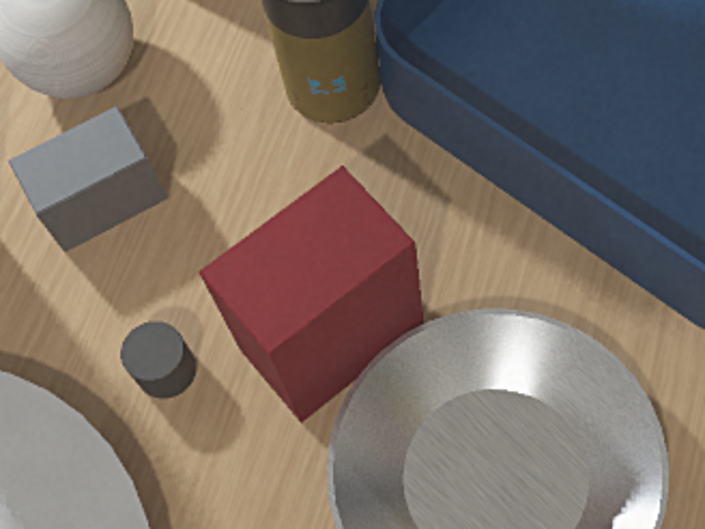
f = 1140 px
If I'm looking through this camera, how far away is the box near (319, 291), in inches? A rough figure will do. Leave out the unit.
19
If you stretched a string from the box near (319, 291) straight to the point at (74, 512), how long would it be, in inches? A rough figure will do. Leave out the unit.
7
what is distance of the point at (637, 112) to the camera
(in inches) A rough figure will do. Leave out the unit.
24
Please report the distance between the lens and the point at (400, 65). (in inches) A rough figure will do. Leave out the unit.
23
